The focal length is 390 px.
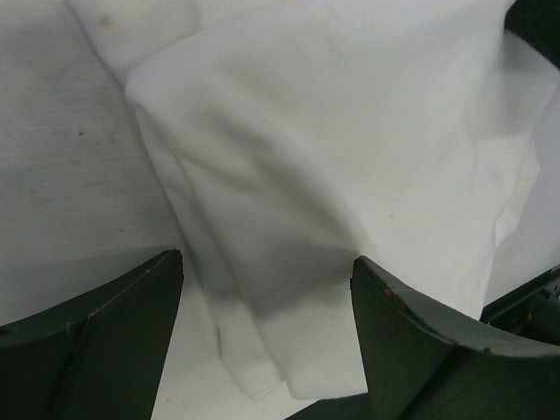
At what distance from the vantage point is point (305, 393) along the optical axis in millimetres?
184

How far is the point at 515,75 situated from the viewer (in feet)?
0.561

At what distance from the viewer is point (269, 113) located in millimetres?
114

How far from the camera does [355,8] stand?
0.388 feet

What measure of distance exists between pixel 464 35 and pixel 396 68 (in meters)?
0.034

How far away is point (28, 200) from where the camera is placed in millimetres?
115

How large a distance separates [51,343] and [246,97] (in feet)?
0.244

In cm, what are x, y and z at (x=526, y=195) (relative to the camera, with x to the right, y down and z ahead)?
(15.6, -0.9, 24.8)

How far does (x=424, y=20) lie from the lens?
130 millimetres

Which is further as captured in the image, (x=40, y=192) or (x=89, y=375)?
(x=40, y=192)

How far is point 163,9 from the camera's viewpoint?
0.117 metres

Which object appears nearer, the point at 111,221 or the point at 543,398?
the point at 543,398

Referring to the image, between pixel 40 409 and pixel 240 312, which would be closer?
pixel 40 409

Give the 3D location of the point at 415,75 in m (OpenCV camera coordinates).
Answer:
(0.048, -0.047, 0.139)

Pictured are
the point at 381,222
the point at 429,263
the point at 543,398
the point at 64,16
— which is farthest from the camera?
the point at 429,263

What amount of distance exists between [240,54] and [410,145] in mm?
79

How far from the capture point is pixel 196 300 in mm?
165

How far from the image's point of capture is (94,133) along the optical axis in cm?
11.9

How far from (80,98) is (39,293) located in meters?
0.064

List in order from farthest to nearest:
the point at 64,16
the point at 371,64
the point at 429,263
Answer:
the point at 429,263, the point at 371,64, the point at 64,16

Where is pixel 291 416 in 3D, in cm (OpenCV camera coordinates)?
(0.7, 12.8, 24.0)

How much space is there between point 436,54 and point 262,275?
0.333ft
